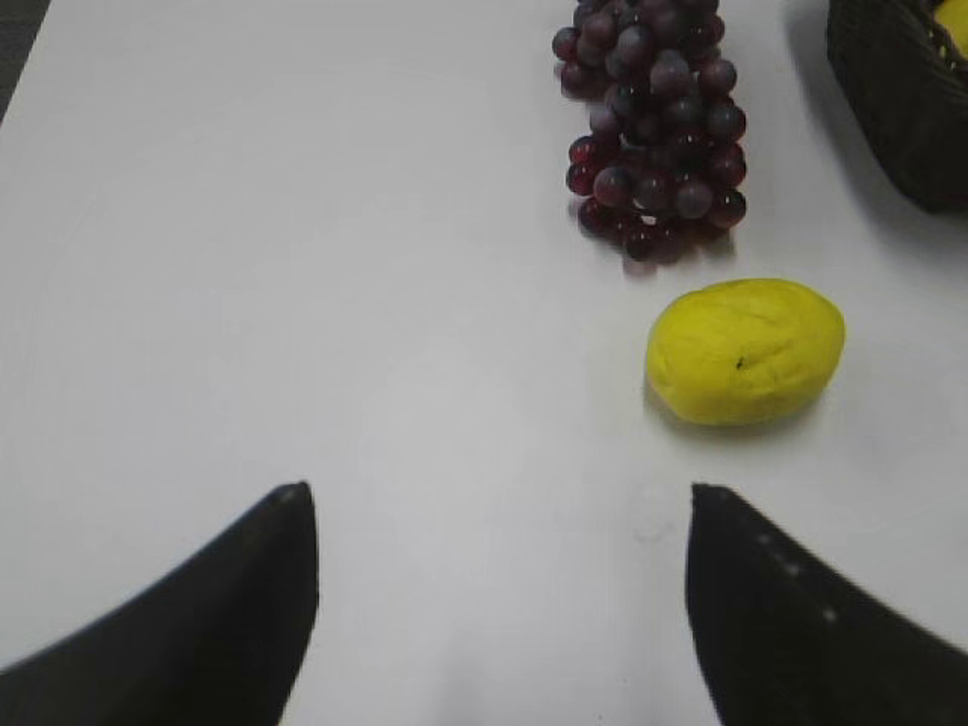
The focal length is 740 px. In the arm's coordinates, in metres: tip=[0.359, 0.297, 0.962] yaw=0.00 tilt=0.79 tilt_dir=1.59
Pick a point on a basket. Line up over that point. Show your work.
Basket: at (899, 67)
Going straight down, the gripper lands at: (501, 631)
Error right in the picture ≈ 0.183 m
Error up in the picture ≈ 0.241 m
Picture right, in the arm's axes = (cos(yaw), sin(yaw)) = (cos(0.00), sin(0.00)) = (1.000, 0.000)
Picture up, in the arm's axes = (-sin(yaw), cos(yaw)) = (0.000, 1.000)
Move = error right * picture right + error up * picture up = 0.183 * (1.000, 0.000) + 0.241 * (0.000, 1.000) = (0.183, 0.241) m
Goal = tip + move = (0.359, 0.297) + (0.183, 0.241) = (0.542, 0.538) m
Distance to move = sqrt(0.183^2 + 0.241^2) = 0.303 m
Lined up already (within 0.02 m)? 0.303 >= 0.02, so no
